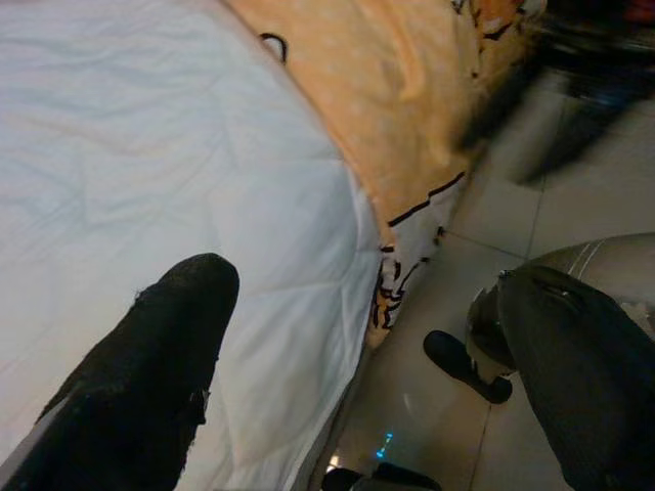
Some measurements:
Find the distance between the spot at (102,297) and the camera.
~29.3cm
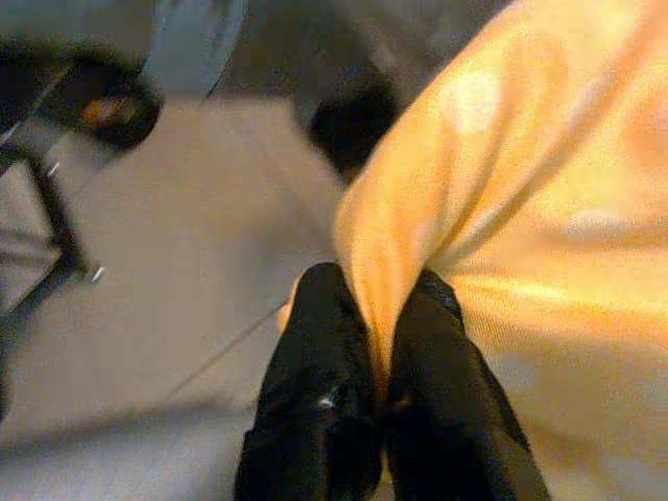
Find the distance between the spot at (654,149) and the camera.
~8.1cm
